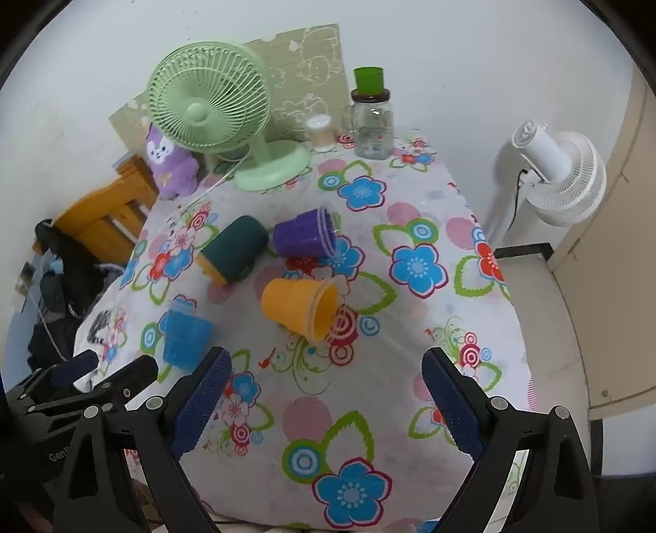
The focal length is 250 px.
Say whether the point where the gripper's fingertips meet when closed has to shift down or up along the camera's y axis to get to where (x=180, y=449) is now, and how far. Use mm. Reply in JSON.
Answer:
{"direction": "down", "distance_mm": 19}

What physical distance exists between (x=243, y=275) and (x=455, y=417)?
355mm

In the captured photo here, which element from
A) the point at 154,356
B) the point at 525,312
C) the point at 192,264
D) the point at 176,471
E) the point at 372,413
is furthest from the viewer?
the point at 525,312

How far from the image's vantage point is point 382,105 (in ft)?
1.20

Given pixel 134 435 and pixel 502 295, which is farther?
pixel 502 295

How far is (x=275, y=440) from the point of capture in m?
0.25

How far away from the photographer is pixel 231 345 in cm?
32.3

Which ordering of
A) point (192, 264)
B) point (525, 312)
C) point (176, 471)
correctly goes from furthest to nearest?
point (525, 312)
point (192, 264)
point (176, 471)

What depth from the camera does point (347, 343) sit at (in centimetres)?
29.7

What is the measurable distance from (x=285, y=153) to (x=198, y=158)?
264mm

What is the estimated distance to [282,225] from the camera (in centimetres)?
34.1

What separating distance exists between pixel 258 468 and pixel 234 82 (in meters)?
0.50

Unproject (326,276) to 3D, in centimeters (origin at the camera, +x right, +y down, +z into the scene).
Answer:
(0.1, -0.5, 35.0)

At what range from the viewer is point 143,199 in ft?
1.92

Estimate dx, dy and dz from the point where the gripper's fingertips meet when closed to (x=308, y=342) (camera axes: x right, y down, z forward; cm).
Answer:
(-2.3, 4.1, 17.7)

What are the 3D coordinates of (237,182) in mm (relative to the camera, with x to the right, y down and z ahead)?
(-196, -216, 505)

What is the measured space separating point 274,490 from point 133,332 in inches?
14.37

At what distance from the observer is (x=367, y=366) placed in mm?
279

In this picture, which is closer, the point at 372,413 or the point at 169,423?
the point at 169,423

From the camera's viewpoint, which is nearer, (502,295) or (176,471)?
(176,471)

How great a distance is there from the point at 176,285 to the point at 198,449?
0.916 ft

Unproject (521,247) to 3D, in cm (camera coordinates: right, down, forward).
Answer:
(101.7, -17.0, 102.2)

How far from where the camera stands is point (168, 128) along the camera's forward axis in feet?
1.02

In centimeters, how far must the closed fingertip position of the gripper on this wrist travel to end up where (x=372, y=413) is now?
17.2

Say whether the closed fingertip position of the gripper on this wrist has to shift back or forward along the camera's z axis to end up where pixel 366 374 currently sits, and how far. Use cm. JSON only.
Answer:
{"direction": "forward", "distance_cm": 14.5}

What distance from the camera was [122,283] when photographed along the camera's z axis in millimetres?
435

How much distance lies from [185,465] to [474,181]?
3.251ft
